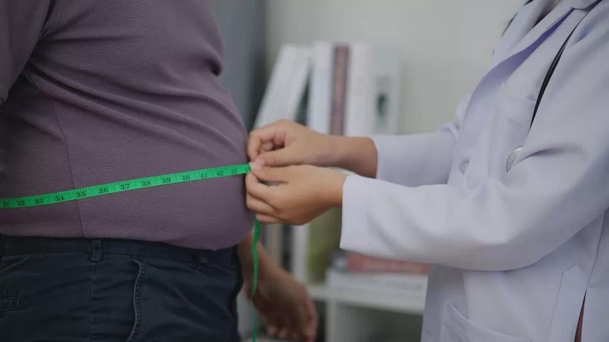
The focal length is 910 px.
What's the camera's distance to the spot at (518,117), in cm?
98.1cm
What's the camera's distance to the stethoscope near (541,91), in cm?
96.2cm
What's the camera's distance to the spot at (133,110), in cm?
94.6cm
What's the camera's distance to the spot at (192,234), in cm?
97.4cm
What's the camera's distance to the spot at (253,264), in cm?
118.4cm
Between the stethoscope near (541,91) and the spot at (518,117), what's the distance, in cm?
3.8cm
